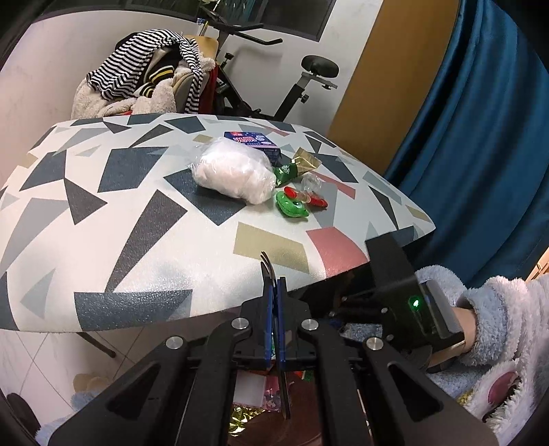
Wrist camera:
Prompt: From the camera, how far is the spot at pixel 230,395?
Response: 48 millimeters

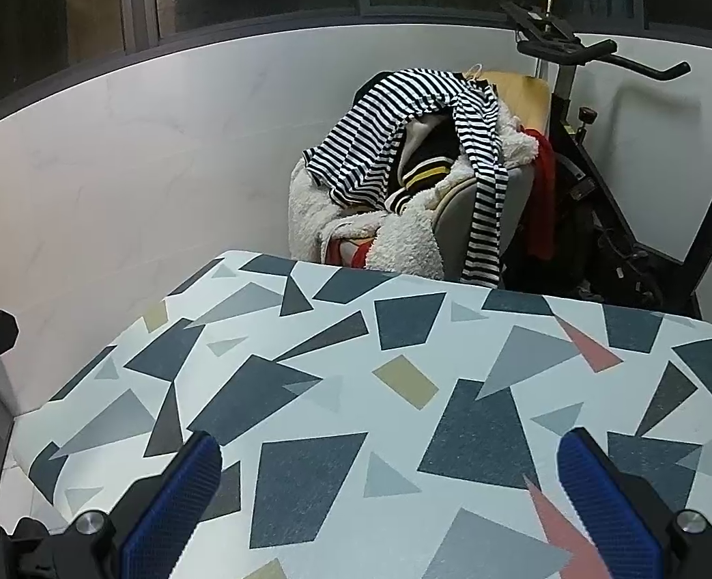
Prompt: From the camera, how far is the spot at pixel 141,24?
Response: 1009 millimeters

